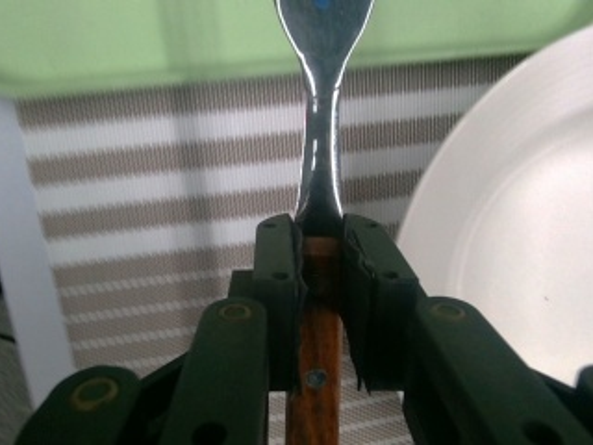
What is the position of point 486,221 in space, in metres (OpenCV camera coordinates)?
(0.086, 0.000, 0.186)

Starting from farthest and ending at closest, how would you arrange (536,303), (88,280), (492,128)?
(536,303)
(88,280)
(492,128)

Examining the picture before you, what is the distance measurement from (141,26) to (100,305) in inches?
4.62

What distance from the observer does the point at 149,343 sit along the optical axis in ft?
0.60

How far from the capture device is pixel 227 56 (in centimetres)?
15.9

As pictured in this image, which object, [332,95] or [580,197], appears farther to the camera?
[580,197]

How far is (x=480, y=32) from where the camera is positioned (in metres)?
0.17

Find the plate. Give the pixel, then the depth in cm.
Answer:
[556,214], 19.2 cm

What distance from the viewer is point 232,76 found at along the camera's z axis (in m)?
0.16

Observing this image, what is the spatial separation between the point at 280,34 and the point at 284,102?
0.088 feet

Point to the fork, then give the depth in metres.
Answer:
[319, 139], 0.095 metres

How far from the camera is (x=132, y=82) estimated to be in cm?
15.3

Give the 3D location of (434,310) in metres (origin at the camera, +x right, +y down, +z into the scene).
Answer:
(0.024, 0.015, 0.070)

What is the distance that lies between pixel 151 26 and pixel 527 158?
0.534 ft

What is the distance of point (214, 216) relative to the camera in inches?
6.86

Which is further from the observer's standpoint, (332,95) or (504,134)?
(504,134)

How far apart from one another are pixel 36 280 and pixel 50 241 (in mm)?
19

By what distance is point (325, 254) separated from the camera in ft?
0.30

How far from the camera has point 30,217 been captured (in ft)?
0.53
